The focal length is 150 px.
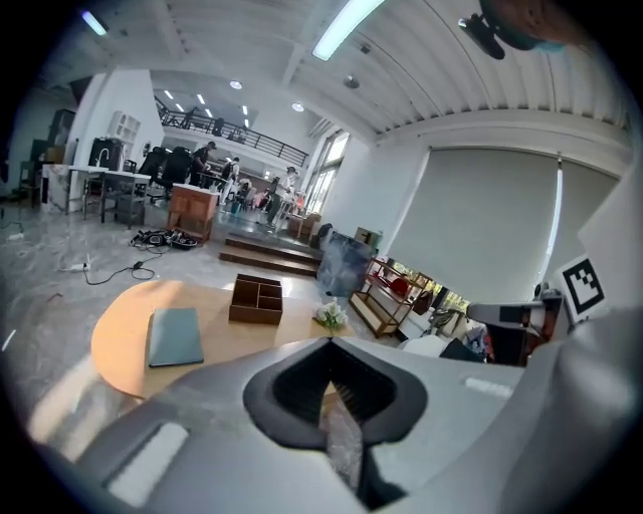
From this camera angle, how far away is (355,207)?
268.3 centimetres

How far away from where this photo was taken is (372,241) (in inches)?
81.08

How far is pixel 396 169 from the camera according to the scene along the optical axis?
6.474 ft

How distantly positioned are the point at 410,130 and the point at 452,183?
1.134m

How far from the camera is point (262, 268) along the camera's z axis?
195.6 cm

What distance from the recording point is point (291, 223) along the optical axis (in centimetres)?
357.8

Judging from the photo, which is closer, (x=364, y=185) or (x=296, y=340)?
(x=296, y=340)

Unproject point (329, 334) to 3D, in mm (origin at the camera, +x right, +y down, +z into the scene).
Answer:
(13, 317, 610)

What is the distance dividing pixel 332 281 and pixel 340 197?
2133 millimetres

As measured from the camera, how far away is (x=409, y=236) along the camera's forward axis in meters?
1.830

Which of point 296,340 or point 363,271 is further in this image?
point 363,271

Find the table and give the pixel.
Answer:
[121, 346]

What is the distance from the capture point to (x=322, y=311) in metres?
0.654

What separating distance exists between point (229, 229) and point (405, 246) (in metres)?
2.727

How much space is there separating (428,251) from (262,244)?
7.558 feet

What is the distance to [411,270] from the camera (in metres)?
1.880

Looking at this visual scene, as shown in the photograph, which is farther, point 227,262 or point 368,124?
point 368,124

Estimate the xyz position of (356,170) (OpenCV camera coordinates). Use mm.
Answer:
(637, -1921, 2884)
